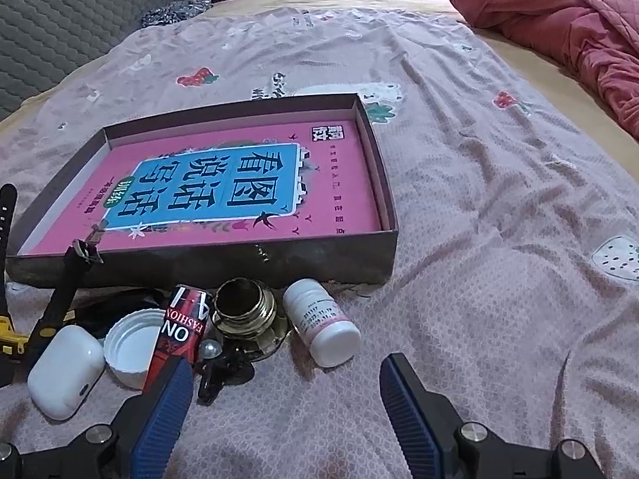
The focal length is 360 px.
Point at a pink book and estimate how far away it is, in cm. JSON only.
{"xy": [227, 191], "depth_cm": 28.9}
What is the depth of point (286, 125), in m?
0.367
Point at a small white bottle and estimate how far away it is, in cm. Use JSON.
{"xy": [322, 323], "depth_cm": 17.8}
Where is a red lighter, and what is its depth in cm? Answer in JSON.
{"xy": [180, 329], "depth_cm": 18.1}
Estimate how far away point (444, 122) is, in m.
0.357
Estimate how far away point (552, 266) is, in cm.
20.3
